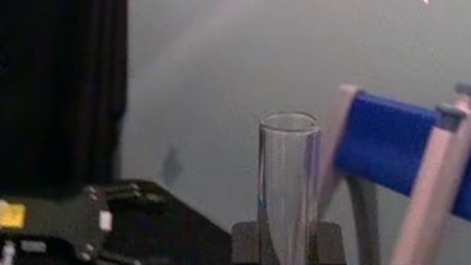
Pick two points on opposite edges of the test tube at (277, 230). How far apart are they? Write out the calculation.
Actual span ~ 1.4 cm
Edges: (258, 230), (312, 232)
Span in the image = sqrt((312 - 258)**2 + (232 - 230)**2) = 54 px
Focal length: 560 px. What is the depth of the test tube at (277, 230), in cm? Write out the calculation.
Depth = focal length * actual span / span in the image = 560 * 1.4 / 54 = 14.5 cm
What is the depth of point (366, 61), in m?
0.616
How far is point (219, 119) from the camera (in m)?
0.845
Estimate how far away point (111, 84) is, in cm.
108.7
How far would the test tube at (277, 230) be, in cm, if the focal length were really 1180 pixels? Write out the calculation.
Depth = focal length * actual span / span in the image = 1180 * 1.4 / 54 = 30.6 cm
